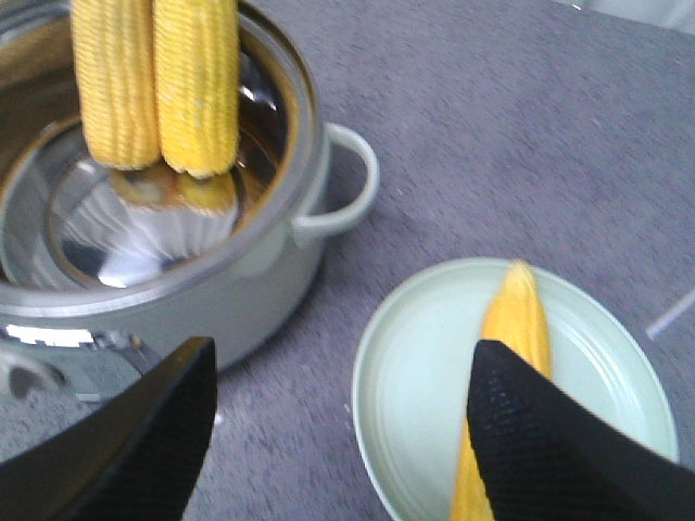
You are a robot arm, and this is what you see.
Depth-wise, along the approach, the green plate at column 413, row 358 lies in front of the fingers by 21 centimeters.
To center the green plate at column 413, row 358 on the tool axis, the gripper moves 5 centimeters right and 13 centimeters down.
